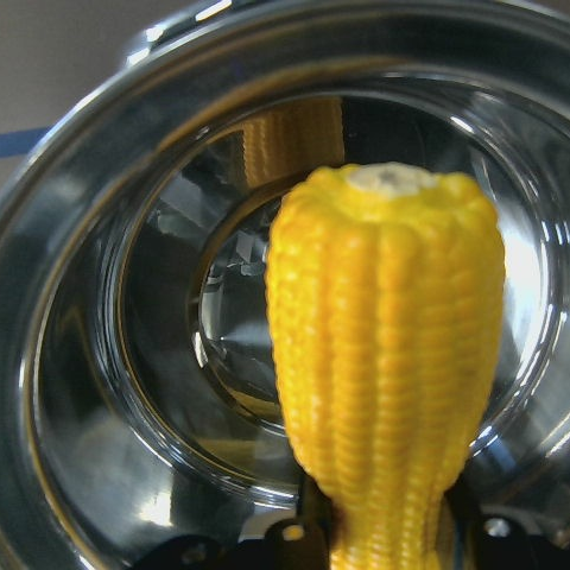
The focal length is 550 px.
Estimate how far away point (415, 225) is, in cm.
10.3
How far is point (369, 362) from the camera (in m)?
0.11
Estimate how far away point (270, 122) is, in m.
0.19
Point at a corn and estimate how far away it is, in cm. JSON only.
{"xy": [385, 278], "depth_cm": 10.2}
